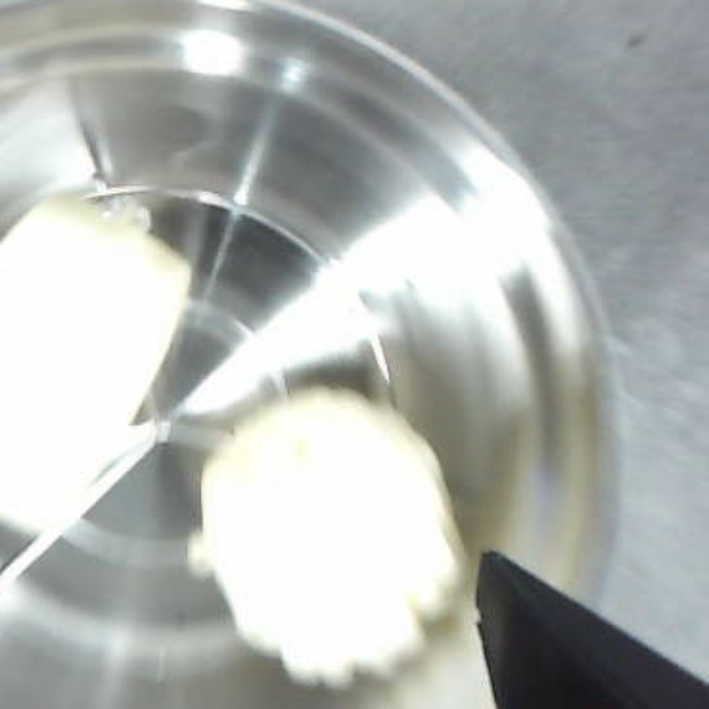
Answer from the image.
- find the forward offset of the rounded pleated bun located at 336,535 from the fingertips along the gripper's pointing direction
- Approximately 4.0 cm.
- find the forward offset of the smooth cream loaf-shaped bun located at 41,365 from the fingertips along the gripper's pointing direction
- Approximately 3.9 cm.
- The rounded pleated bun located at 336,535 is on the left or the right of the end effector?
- The rounded pleated bun located at 336,535? right.
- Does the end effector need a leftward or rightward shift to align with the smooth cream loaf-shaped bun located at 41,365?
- Confirmed: left.
